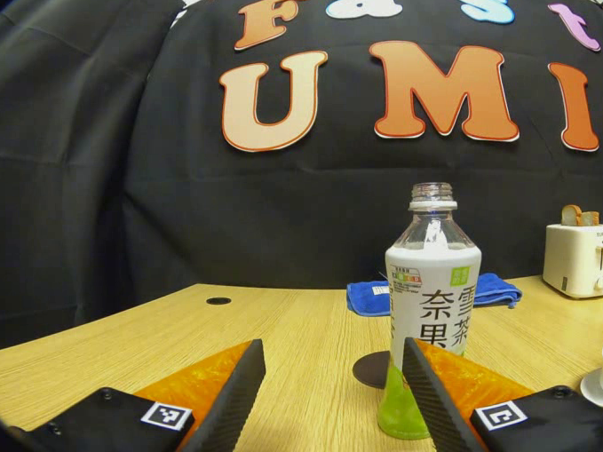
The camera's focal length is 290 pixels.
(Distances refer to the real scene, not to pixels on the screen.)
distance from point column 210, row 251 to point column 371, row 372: 50.4 cm
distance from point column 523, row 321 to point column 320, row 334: 33.0 cm
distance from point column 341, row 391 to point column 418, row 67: 75.3 cm
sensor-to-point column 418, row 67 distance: 55.7 cm
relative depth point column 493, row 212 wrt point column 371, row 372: 27.4 cm
